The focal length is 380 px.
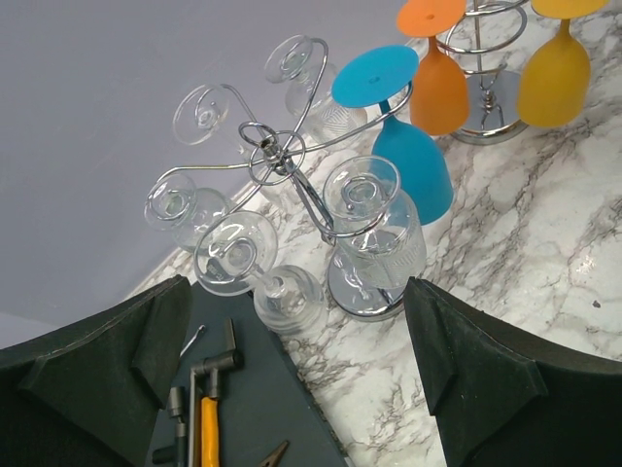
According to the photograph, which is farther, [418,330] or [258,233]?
[258,233]

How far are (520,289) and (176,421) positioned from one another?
52.8 centimetres

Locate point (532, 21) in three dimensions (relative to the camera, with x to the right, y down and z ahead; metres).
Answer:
(0.400, -0.397, 0.691)

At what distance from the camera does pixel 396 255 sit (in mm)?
299

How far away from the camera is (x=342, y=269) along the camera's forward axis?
61.8 cm

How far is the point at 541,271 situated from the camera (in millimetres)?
512

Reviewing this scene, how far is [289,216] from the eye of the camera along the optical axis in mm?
723

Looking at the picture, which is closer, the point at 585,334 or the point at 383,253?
the point at 383,253

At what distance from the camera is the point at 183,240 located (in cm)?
36.6

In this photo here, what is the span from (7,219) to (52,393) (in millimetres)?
671

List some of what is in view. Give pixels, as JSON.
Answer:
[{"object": "yellow glass", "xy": [554, 73]}]

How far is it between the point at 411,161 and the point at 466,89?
230 mm

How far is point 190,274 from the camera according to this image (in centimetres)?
75.7

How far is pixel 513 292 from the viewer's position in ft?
1.690

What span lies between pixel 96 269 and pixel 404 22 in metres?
0.683

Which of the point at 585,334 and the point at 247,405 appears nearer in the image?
the point at 585,334

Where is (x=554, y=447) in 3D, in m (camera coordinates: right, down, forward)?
(0.041, 0.035, 0.064)

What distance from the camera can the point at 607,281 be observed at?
1.565ft
